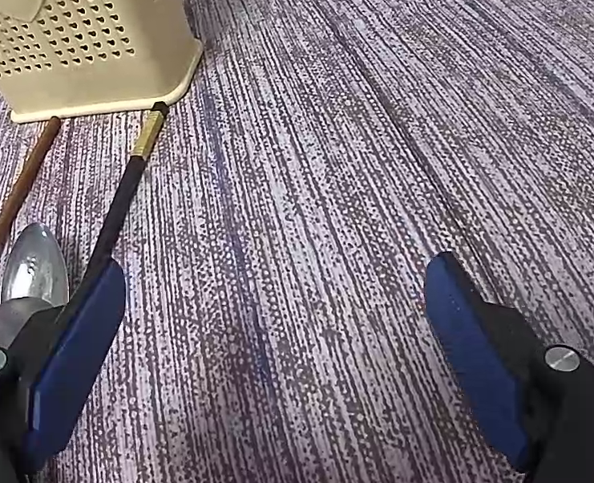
Q: Report the depth value at the spot at (197, 463). A rough figure will do.
A: 6 in
Q: Check whether the distance from the camera to the spot at (183, 390) exceeds 9 in. (yes/no)
A: no
Q: i need the depth for the spot at (63, 218)
A rough figure will do.
A: 9 in
